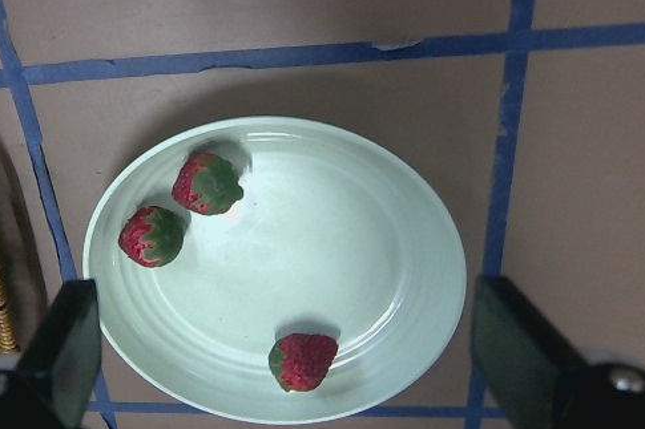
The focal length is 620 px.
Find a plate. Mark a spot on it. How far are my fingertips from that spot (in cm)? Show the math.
Where the fingertips would meet: pixel (283, 293), depth ≈ 15.9 cm
Plate: pixel (339, 245), depth ≈ 32.6 cm
Ahead = object depth - fingertip depth = 32.6 - 15.9 = 16.7 cm
Right of the fingertips ≈ 4.1 cm
Down from the fingertips ≈ 1.5 cm
Total distance = sqrt(ahead^2 + right^2 + down^2) = sqrt(16.7^2 + 4.1^2 + 1.5^2) = 17.3 cm
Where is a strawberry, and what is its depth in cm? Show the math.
Pixel: (301, 357)
Edge pixels: (269, 362), (330, 362)
Span in pixels = 330 - 269 = 61 px
Real span ≈ 3.5 cm
Depth = focal length * real span / span in pixels = 620 * 3.5 / 61 = 35.6 cm
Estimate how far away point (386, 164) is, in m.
0.287
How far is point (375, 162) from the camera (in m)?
0.290
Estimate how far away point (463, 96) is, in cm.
28.9
